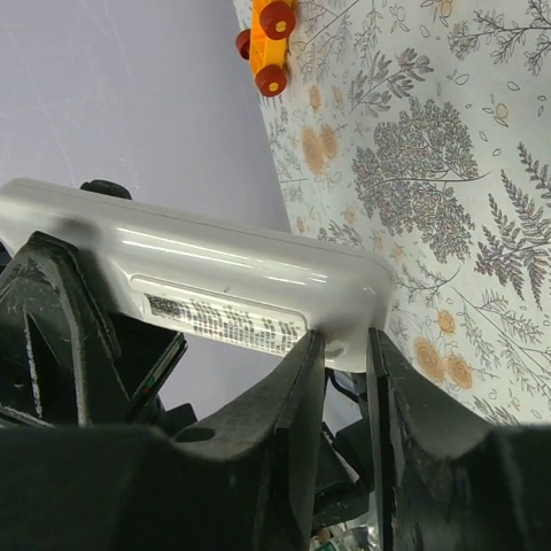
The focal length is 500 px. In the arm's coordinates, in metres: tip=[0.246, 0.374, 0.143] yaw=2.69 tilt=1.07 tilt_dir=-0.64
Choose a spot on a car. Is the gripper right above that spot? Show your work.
Car: at (263, 40)
Where the gripper would land: (346, 341)
Gap right in the picture ≈ -0.342 m
Gap up in the picture ≈ -0.006 m (measured parallel to the ground, though from here the point appears above the landing spot)
Picture right, in the arm's axes = (cos(yaw), sin(yaw)) = (cos(2.69), sin(2.69)) = (-0.900, 0.436)
Picture up, in the arm's axes = (-sin(yaw), cos(yaw)) = (-0.436, -0.900)
Move = gap right · picture right + gap up · picture up = -0.342 · (-0.900, 0.436) + (-0.006) · (-0.436, -0.900) = (0.310, -0.144) m
New position = tip + move = (0.246, 0.374) + (0.310, -0.144) = (0.556, 0.230) m
Distance to move = √(0.310² + (-0.144)²) = 0.342 m
Lined up (within 0.02 m)? 0.342 ≥ 0.02, so no
